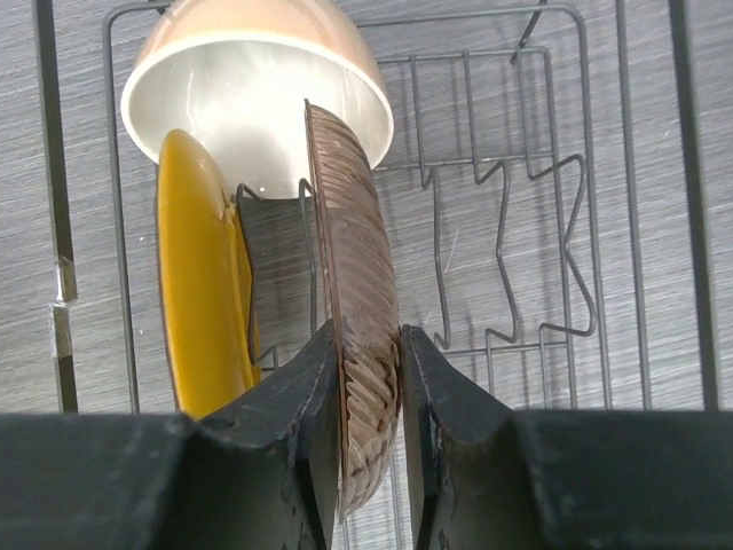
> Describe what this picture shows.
A black gripper holds a brown ribbed dish upright in a wire dish rack, next to a yellow plate and a bowl that is pale pink outside and white inside.
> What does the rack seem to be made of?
Metal wire
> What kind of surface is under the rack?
A grey, wood-grained surface
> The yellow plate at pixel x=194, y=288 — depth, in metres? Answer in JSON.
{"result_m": 0.152}
